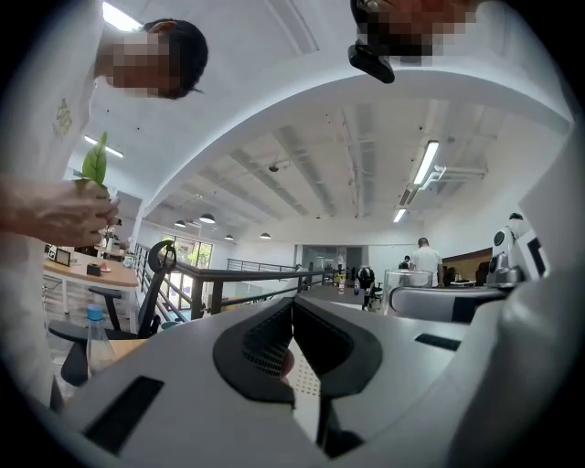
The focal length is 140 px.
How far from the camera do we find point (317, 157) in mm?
3074

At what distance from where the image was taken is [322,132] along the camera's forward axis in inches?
92.74

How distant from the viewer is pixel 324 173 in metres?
3.60

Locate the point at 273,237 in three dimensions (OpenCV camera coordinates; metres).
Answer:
(-0.848, 0.278, 6.457)

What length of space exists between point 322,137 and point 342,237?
4089mm

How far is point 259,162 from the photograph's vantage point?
348.2cm

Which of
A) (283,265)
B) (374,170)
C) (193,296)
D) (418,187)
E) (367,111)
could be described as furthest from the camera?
(283,265)

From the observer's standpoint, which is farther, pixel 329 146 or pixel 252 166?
pixel 252 166

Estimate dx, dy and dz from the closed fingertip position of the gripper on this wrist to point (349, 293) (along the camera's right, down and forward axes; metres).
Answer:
(0.804, 0.826, 1.647)

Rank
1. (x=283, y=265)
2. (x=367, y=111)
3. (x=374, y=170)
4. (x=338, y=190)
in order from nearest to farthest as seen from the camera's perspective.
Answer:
(x=367, y=111), (x=374, y=170), (x=338, y=190), (x=283, y=265)

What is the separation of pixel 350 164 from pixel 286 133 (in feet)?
4.98

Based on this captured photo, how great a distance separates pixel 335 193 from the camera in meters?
4.53

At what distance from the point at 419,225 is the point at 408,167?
11.045 feet

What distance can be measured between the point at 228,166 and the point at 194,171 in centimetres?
241.2

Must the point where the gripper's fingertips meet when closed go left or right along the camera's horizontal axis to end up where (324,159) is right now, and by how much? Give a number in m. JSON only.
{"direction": "right", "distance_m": 0.783}

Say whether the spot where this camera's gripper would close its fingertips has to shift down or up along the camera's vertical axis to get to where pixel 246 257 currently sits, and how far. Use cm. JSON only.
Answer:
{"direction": "down", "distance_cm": 118.8}

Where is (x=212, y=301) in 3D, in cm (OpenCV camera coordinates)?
(-54.6, 48.3, 81.7)

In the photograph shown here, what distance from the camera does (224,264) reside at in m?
6.26

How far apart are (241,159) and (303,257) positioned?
14.951 ft

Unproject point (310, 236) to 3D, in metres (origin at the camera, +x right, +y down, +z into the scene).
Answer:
(0.821, 0.220, 6.050)

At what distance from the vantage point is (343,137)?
227.9 cm

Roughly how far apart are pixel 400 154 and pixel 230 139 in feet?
10.75

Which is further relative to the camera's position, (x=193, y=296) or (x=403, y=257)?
(x=403, y=257)

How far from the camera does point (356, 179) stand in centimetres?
335.5

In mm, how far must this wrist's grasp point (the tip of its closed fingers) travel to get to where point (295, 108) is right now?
1142

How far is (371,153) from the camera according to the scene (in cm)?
253.7
